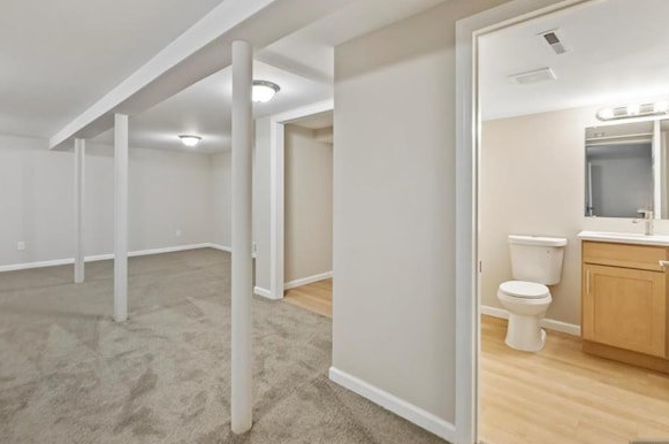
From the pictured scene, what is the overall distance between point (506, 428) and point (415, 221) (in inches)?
48.0

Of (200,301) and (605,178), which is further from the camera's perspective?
(200,301)

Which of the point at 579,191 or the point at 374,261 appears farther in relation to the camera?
the point at 579,191

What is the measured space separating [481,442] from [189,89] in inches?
136

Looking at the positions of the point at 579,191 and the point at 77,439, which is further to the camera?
the point at 579,191

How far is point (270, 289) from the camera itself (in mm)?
4246

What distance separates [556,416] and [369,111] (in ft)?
6.77

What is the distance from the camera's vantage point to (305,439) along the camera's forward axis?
5.54 ft

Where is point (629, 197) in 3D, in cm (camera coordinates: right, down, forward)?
(249, -21, 289)

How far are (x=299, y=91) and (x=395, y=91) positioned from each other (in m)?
1.52

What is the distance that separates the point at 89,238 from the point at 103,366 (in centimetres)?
513

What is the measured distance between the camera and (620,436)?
5.76ft

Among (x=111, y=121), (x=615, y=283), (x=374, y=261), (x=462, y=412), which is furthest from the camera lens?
(x=111, y=121)

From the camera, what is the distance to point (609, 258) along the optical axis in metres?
2.56

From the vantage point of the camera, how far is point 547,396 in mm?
2121

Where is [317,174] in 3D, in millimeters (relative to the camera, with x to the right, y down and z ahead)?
(-253, -694, 4985)

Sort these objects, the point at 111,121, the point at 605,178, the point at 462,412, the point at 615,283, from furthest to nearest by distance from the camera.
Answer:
the point at 111,121
the point at 605,178
the point at 615,283
the point at 462,412

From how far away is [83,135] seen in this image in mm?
4581

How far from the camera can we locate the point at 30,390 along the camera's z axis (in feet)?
7.02

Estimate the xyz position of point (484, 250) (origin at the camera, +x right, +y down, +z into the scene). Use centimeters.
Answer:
(162, 31, 368)

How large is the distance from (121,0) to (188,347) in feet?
7.81

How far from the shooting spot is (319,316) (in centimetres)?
355

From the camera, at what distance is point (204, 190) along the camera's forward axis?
815 cm
